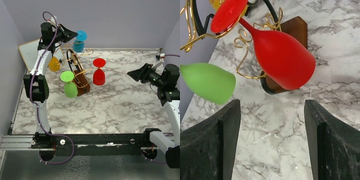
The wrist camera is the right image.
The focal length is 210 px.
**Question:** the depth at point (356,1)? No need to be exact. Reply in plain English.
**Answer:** It's 470mm away.

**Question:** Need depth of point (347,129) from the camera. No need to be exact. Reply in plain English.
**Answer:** I'd estimate 89mm.

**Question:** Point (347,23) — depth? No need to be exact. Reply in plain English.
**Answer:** I'd estimate 469mm.

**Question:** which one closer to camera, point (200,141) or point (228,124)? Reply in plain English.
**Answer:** Point (200,141) is nearer the lens.

